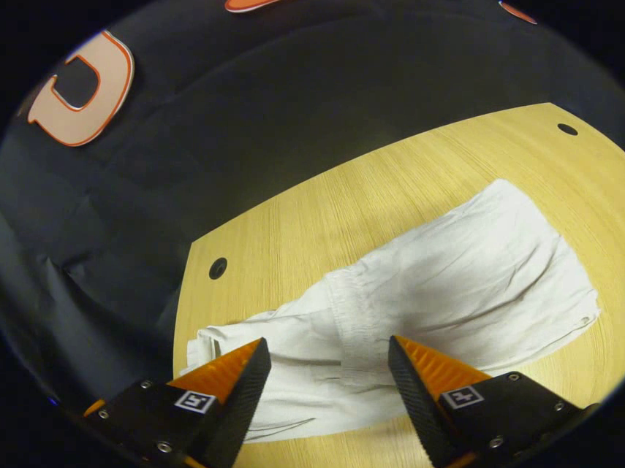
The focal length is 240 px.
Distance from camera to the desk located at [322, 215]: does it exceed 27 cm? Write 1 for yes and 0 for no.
1
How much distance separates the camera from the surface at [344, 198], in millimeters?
410 mm
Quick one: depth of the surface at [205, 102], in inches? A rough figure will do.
10 in
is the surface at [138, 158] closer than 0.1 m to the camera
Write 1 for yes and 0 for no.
0
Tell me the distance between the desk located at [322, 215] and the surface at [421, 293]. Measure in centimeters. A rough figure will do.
25 cm
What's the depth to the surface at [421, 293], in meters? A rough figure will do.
0.22 m
